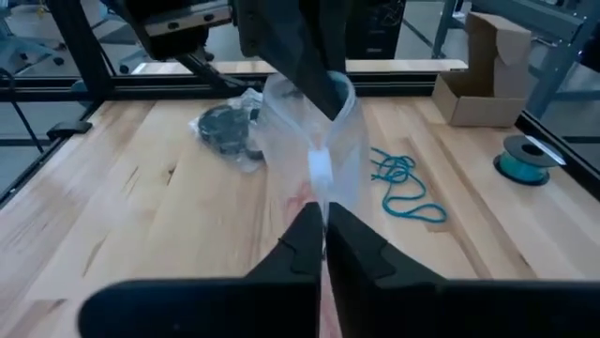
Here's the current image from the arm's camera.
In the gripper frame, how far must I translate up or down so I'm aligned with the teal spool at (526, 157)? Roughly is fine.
down 7 centimeters
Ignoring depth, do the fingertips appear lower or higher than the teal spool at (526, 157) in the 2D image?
lower
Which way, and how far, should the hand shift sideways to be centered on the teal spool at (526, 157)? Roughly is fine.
right 28 centimeters
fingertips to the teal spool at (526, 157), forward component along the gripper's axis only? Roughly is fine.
approx. 27 centimeters
